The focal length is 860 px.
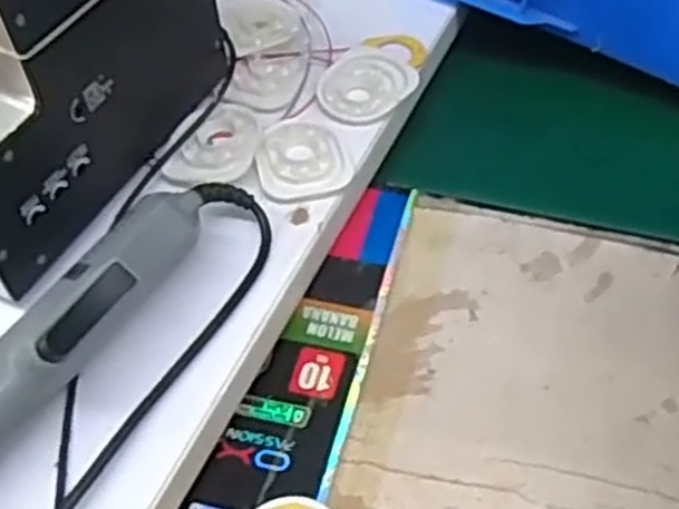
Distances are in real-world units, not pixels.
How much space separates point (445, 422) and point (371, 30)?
25.6 centimetres

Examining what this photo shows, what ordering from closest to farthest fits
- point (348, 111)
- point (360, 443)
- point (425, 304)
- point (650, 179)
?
point (360, 443)
point (425, 304)
point (348, 111)
point (650, 179)

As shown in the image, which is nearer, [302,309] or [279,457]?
[279,457]

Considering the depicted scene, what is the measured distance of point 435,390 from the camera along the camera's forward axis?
1.363ft

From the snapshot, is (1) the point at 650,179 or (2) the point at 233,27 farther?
(1) the point at 650,179

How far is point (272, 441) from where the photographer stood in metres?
0.403

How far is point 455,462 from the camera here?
1.285ft

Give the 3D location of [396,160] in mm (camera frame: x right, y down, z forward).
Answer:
(43, -69, 636)

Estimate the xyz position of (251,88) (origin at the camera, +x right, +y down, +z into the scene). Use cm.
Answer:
(-5.0, -9.6, 50.9)

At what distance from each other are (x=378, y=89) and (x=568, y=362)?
192 millimetres

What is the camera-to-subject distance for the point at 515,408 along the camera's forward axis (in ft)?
1.339

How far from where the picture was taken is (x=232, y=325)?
0.414 meters

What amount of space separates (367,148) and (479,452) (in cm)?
17.9

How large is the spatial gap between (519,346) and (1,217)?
24.7 cm

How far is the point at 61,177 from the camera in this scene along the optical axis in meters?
0.409

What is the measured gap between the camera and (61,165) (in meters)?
0.407

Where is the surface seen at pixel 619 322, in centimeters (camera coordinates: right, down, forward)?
(14.5, 3.5, 43.3)

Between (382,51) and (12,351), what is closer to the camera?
(12,351)

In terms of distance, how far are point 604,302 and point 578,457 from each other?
0.295ft

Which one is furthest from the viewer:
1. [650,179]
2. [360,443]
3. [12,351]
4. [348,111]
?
[650,179]

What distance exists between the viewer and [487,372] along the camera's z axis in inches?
16.54

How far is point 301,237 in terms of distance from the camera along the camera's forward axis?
0.441 metres
